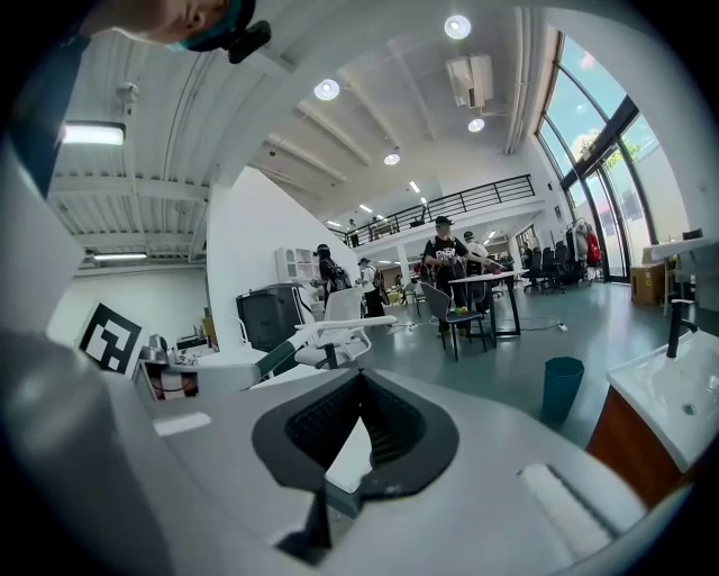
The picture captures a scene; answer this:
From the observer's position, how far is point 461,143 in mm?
4128

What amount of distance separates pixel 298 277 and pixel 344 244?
2.087m

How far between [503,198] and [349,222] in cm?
609.2

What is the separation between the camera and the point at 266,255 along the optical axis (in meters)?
2.689

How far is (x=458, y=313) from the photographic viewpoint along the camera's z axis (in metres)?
1.569

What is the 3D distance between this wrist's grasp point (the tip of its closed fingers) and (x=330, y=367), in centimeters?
63.7

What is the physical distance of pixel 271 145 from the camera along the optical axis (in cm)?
396.3

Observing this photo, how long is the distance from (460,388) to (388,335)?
1.759m

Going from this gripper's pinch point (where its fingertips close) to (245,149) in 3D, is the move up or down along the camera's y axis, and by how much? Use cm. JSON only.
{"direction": "up", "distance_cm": 131.4}

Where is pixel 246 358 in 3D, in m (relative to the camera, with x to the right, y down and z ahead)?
(-0.833, 0.522, 1.028)

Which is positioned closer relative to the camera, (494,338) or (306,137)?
(494,338)

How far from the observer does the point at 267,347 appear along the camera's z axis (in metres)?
1.421

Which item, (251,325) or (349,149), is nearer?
(251,325)

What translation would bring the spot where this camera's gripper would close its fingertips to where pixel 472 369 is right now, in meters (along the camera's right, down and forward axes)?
(0.930, 0.651, 1.087)

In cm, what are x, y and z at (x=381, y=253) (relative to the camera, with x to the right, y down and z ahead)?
(74.0, -124.4, 649.0)

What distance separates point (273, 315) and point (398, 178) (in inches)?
248.10

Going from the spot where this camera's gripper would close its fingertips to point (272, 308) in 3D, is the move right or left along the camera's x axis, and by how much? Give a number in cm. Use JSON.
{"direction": "left", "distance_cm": 83.0}

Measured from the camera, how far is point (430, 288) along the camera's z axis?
1.499m

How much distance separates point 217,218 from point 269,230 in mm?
1416

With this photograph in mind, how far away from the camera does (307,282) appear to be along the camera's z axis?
3.259m

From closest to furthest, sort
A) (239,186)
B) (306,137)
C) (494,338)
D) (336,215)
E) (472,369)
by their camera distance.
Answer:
(472,369), (494,338), (239,186), (306,137), (336,215)

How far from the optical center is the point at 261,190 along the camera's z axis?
2707 millimetres

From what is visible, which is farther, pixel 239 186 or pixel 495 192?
pixel 495 192

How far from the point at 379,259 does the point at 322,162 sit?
4.315 meters

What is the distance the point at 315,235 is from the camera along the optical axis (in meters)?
3.803

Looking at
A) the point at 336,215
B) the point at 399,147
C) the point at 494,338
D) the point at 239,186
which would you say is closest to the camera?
the point at 494,338

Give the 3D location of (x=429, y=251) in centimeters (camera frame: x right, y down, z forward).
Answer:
(89.8, -45.7, 215.2)
